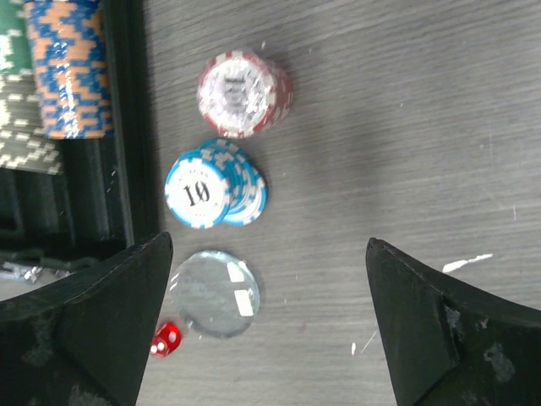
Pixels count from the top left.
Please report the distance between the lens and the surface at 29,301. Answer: Roughly 3.1 inches.
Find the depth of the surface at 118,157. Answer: Roughly 8.0 inches.
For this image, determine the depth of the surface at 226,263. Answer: Roughly 9.5 inches.
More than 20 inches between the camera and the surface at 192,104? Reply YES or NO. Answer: NO.
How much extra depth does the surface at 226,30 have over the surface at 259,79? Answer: Roughly 1.4 inches.
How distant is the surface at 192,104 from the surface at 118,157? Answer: Roughly 2.1 inches.
